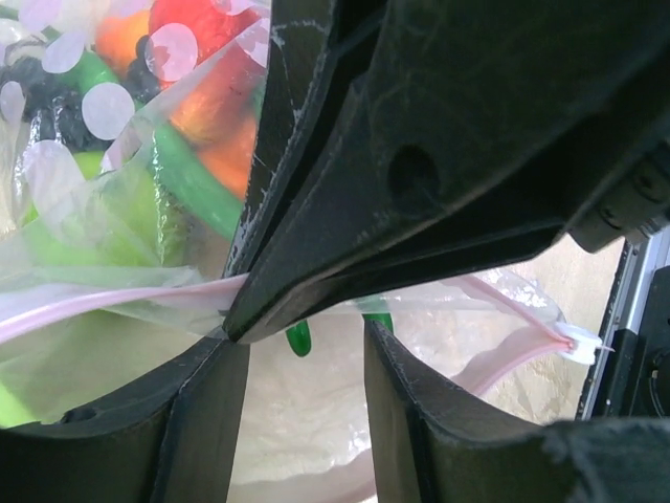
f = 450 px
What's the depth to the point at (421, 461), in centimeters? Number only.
6.5
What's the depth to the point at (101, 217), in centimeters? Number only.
20.1
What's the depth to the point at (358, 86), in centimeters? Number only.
5.6
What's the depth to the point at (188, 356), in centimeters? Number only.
10.7
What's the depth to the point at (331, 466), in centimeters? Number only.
26.2
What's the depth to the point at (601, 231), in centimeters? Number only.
8.6
